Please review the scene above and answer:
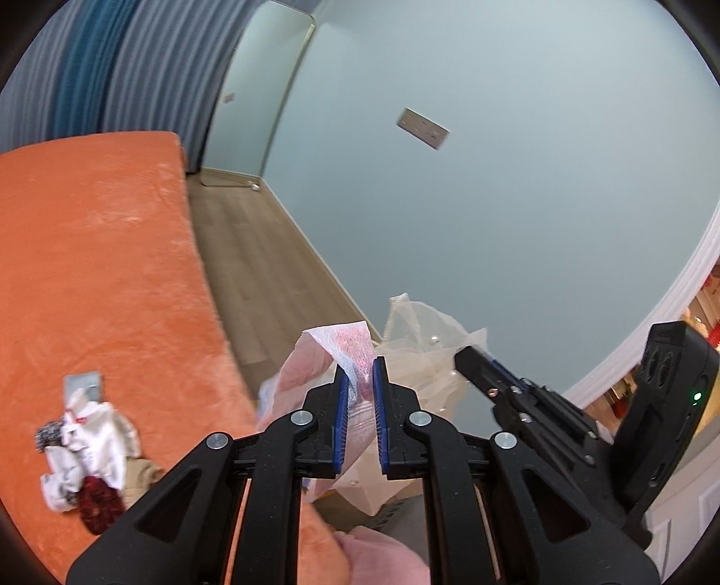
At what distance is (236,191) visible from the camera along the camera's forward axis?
1.782 meters

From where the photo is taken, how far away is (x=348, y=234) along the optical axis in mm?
1355

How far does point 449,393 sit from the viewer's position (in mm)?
171

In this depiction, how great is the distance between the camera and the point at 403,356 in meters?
0.176

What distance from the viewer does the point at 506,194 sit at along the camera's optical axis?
0.798m

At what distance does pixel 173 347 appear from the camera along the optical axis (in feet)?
1.259

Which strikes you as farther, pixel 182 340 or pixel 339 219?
pixel 339 219

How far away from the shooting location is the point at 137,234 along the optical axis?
493 millimetres

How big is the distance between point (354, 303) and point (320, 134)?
3.231ft

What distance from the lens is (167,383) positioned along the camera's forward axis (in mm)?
337

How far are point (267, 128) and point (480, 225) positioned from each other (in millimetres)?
1706

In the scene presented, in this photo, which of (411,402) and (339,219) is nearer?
(411,402)

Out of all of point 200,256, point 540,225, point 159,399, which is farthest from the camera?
point 200,256

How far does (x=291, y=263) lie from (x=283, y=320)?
16.61 inches

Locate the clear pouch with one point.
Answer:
(347,356)

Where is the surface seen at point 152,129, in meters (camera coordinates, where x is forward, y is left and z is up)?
(1.163, 1.339, 1.044)

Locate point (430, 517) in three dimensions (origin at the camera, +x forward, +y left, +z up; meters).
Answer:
(0.050, -0.017, -0.055)

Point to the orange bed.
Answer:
(103,251)

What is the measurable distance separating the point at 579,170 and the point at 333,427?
95.8cm
